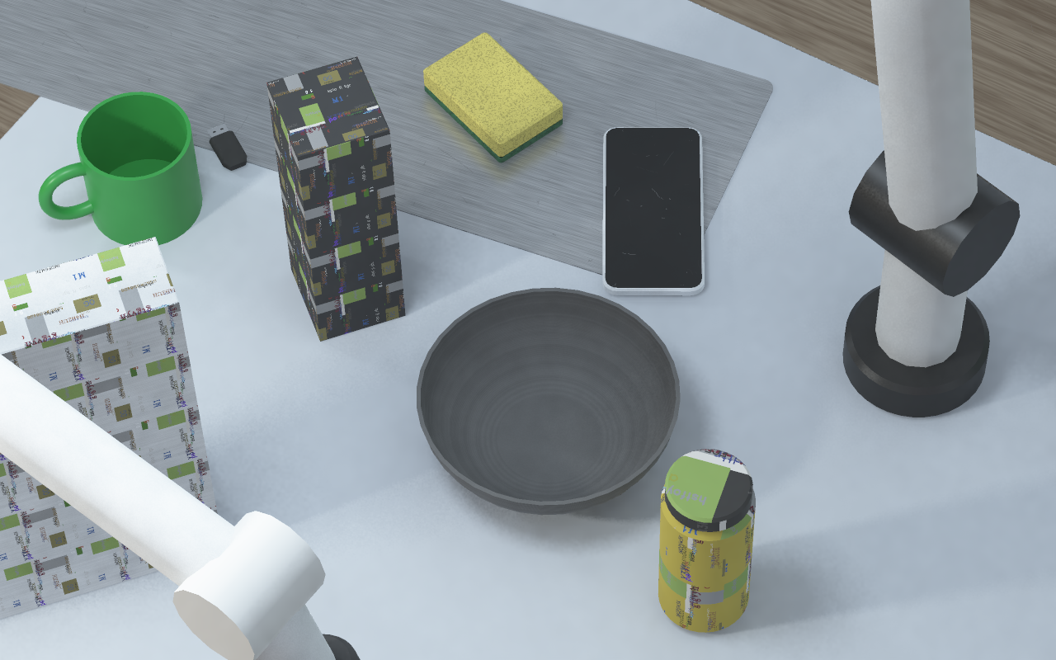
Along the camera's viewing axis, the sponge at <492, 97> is 2.39 meters out.
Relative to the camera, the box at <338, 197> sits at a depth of 2.17 meters.
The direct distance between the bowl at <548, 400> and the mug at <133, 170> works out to 0.37 meters.
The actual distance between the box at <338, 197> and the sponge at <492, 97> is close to 0.26 meters.
